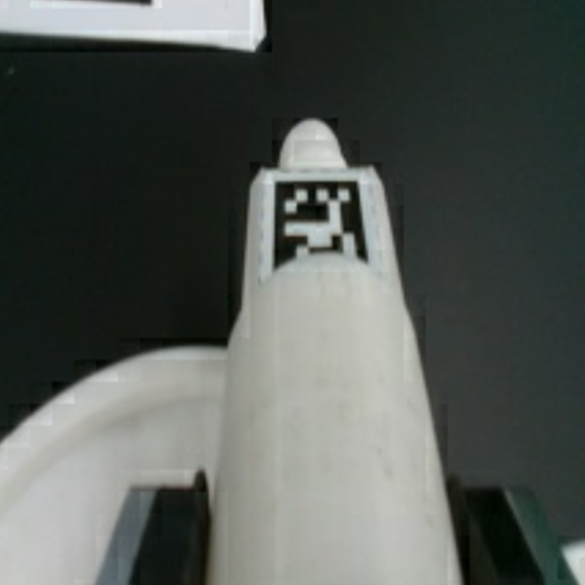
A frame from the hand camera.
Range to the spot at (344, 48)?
21.1 centimeters

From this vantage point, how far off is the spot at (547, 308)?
20.0 centimeters

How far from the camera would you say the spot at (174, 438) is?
14.7 centimeters

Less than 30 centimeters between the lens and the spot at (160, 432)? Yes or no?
yes

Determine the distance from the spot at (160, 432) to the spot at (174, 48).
9.8 centimeters

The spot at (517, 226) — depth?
20.7 centimeters

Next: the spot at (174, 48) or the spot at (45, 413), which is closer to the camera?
the spot at (45, 413)

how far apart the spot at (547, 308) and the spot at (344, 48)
11.7 centimeters

